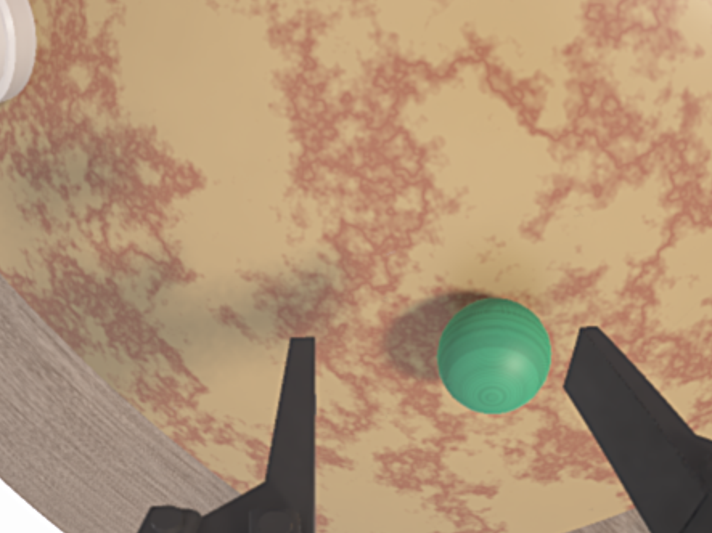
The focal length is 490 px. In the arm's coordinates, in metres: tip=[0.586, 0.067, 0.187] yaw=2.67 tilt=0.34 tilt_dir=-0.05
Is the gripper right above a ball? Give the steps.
Ball: pixel (494, 355)
Spot straight below the gripper: (472, 178)
Error right in the picture ≈ 0.021 m
Error up in the picture ≈ -0.059 m
Picture right, in the arm's axes = (cos(yaw), sin(yaw)) = (cos(2.67), sin(2.67)) = (-0.891, 0.454)
Picture up, in the arm's axes = (-sin(yaw), cos(yaw)) = (-0.454, -0.891)
Move = error right × picture right + error up × picture up = 0.021 × (-0.891, 0.454) + (-0.059) × (-0.454, -0.891) = (0.008, 0.062) m
New position = tip + move = (0.586, 0.067) + (0.008, 0.062) = (0.594, 0.129) m
Length of the move = √(0.008² + 0.062²) = 0.063 m
Lined up (within 0.02 m)? 0.063 ≥ 0.02, so no
